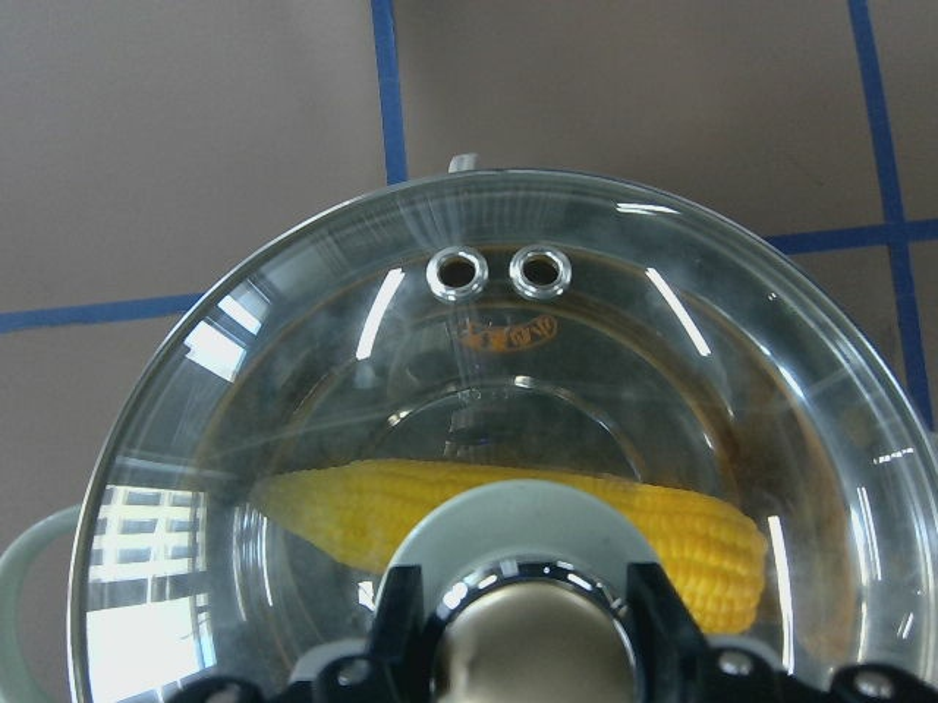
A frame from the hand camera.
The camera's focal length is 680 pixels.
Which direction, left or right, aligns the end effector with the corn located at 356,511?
My answer: left.

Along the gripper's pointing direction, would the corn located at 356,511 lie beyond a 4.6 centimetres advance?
yes

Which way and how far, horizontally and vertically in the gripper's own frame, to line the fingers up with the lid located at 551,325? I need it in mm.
It's 16 millimetres to the right and 60 millimetres up.

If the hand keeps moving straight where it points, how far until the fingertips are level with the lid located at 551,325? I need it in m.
That'd be 0.088 metres.

